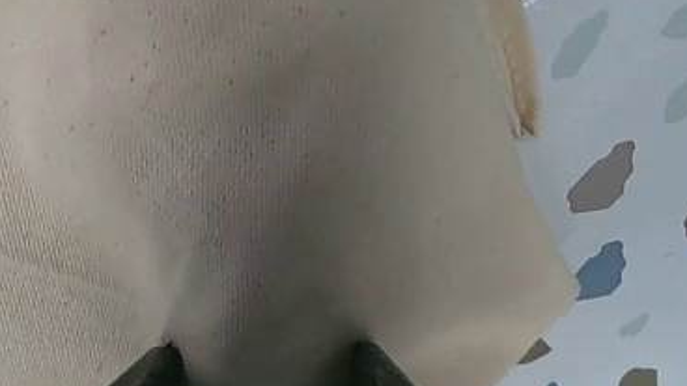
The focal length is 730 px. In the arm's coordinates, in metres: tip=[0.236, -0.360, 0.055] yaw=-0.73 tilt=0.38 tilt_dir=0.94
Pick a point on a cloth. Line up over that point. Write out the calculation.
Cloth: pixel (90, 73)
Going straight down, the gripper lands at: (267, 348)
Offset right in the picture ≈ -0.035 m
Offset up in the picture ≈ 0.052 m
Picture right, in the arm's axes = (cos(yaw), sin(yaw)) = (cos(-0.73), sin(-0.73)) = (0.745, -0.667)
Picture up, in the arm's axes = (-sin(yaw), cos(yaw)) = (0.667, 0.745)
Move = offset right × picture right + offset up × picture up = -0.035 × (0.745, -0.667) + 0.052 × (0.667, 0.745) = (0.009, 0.062) m
Target = tip + move = (0.236, -0.360) + (0.009, 0.062) = (0.245, -0.298) m
Length of the move = √(0.009² + 0.062²) = 0.063 m
Lined up before the move (within 0.02 m)? 0.063 ≥ 0.02, so no
